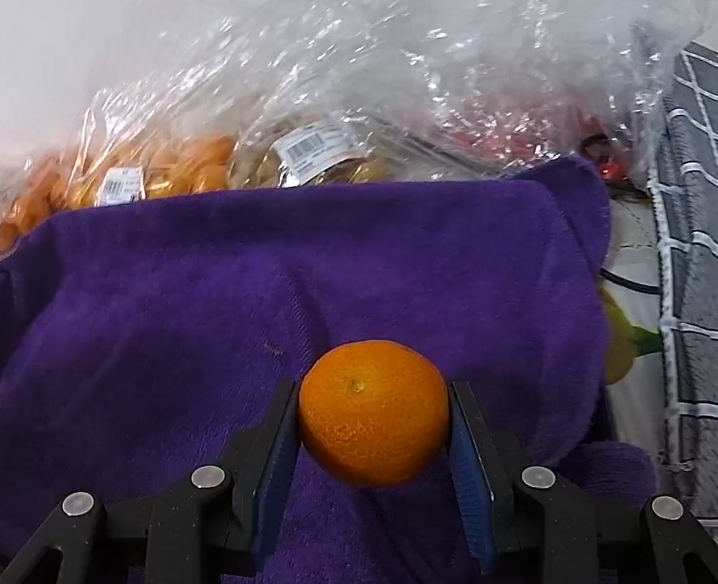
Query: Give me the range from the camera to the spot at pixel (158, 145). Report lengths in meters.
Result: 0.300 meters.
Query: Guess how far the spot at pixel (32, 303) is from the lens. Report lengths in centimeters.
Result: 23.6 centimeters.
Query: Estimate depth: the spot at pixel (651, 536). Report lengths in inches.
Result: 2.2 inches.
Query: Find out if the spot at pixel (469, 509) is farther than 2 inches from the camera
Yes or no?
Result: Yes.
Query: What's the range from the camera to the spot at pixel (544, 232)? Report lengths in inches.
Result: 7.4 inches.
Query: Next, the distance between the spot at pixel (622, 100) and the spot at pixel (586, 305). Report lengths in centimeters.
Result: 12.8 centimeters.
